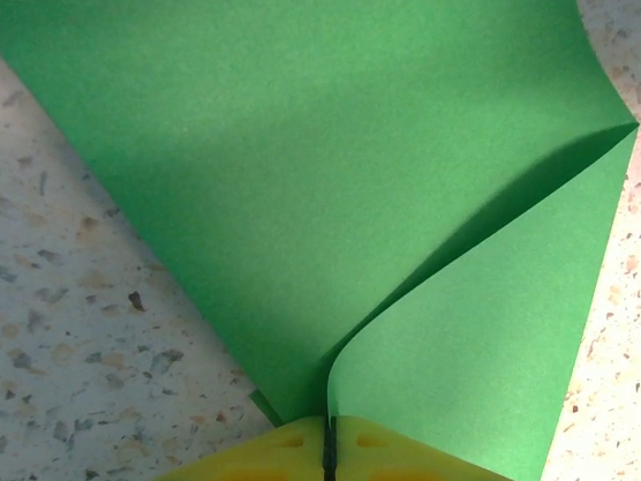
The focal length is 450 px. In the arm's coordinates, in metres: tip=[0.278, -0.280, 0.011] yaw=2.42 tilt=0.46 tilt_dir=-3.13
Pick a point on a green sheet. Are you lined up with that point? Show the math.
Green sheet: at (313, 153)
Going straight down, the gripper lands at: (328, 436)
Gap right in the image ≈ -0.003 m
Gap up in the image ≈ 0.057 m
Image right, in the arm's axes = (cos(yaw), sin(yaw)) = (cos(2.42), sin(2.42)) = (-0.751, 0.661)
Image up, in the arm's axes = (-sin(yaw), cos(yaw)) = (-0.661, -0.751)
Move = gap right * image right + gap up * image up = -0.003 * (-0.751, 0.661) + 0.057 * (-0.661, -0.751) = (-0.035, -0.045) m
Goal = tip + move = (0.278, -0.280) + (-0.035, -0.045) = (0.243, -0.325) m
Length of the move = sqrt((-0.035)^2 + (-0.045)^2) = 0.057 m
Lined up (within 0.02 m)? 0.057 >= 0.02, so no
